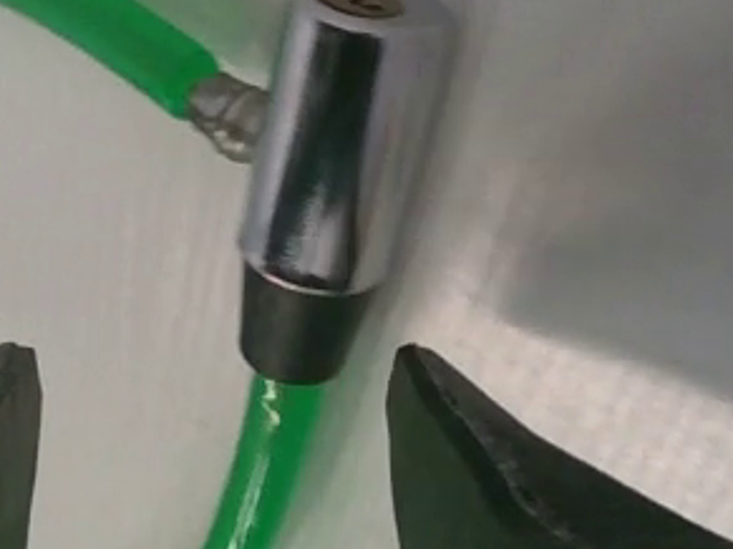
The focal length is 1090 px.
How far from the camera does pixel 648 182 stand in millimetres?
138

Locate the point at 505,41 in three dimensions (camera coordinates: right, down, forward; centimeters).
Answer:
(1.7, -3.0, 14.1)

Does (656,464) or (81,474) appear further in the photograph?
(81,474)

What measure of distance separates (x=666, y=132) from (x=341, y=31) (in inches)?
1.60

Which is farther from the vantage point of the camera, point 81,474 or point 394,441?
point 81,474

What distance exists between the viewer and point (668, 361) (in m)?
0.146

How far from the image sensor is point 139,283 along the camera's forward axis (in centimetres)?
20.3

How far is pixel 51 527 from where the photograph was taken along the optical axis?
259 millimetres

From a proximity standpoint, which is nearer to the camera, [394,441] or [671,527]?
[671,527]

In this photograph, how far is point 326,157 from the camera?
0.142 metres

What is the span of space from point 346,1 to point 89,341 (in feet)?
0.363

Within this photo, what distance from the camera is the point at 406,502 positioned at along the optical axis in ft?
0.457

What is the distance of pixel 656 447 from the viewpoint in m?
0.152

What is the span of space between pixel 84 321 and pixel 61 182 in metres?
0.030

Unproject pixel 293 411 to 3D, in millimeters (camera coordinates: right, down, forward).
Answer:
(-12, 22, 177)

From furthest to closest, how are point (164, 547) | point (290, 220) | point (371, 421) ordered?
point (164, 547)
point (371, 421)
point (290, 220)

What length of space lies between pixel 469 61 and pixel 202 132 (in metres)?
0.043

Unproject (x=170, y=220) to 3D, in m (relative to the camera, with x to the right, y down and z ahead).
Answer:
(-0.036, -0.010, 0.192)

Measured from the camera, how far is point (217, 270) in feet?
0.620

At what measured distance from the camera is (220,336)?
0.196 m

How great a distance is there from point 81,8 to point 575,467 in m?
0.112

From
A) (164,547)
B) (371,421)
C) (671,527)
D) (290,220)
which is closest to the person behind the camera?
(671,527)
